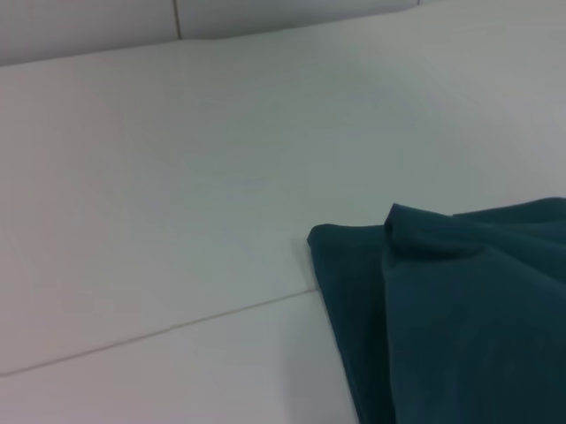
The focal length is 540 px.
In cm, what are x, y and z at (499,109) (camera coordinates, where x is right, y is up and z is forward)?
(21.6, 10.4, 52.9)

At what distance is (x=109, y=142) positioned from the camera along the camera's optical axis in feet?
1.72

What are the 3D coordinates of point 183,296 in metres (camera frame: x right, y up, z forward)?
(-0.058, -0.050, 0.334)

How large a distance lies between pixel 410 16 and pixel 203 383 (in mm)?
727

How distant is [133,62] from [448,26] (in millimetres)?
445

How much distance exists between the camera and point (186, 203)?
0.42 metres

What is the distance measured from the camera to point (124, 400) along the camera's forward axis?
0.27 metres

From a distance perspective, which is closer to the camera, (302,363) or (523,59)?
(302,363)

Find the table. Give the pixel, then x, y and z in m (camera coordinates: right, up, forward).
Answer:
[177, 220], at (-0.075, -0.003, 0.404)

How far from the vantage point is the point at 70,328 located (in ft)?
1.04

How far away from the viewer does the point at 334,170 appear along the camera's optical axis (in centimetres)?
45.2

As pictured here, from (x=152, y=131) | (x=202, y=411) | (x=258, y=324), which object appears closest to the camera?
(x=202, y=411)

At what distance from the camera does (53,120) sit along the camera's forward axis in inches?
22.75

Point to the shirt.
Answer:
(451, 309)

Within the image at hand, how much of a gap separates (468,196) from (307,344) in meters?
0.19

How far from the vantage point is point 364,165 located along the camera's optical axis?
0.46m

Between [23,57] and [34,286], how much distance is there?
51.4 cm

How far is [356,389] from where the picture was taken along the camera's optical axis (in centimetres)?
26.6

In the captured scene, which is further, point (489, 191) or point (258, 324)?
point (489, 191)
